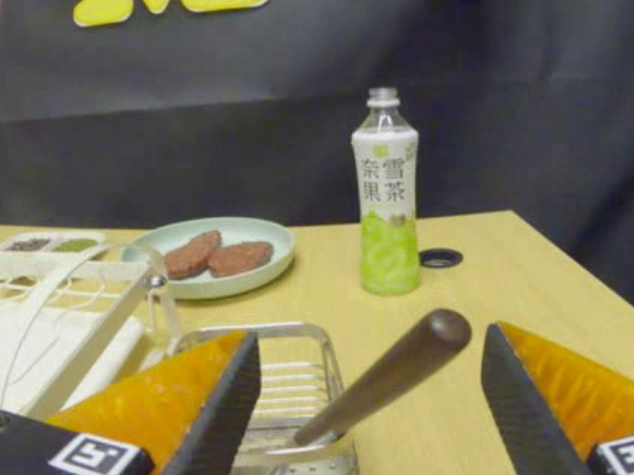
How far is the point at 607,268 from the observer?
80.9 centimetres

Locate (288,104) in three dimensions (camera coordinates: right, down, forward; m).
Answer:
(-0.047, -0.236, 0.729)

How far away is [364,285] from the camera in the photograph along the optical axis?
46.6 centimetres

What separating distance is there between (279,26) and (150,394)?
709mm

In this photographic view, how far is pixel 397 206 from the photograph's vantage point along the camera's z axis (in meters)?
0.43

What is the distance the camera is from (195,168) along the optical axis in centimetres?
76.4

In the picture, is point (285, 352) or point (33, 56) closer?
point (285, 352)

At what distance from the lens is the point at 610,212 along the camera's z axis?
0.77 metres

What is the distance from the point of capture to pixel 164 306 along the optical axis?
0.38 metres

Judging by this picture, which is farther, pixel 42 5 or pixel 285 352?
pixel 42 5

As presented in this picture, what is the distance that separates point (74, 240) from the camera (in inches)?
23.60

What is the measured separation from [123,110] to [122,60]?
0.09 metres

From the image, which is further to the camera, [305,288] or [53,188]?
[53,188]

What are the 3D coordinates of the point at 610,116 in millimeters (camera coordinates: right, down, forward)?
(507, -221, 699)

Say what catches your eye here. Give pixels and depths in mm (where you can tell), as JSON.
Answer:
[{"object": "basket", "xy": [279, 453]}, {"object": "bottle", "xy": [387, 192], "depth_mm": 422}, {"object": "spoon", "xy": [382, 379]}, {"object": "wooden table", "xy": [540, 297], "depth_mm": 406}]

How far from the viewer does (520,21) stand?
66.8 centimetres

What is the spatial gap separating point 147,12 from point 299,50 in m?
0.27

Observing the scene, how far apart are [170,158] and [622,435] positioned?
76.7 cm
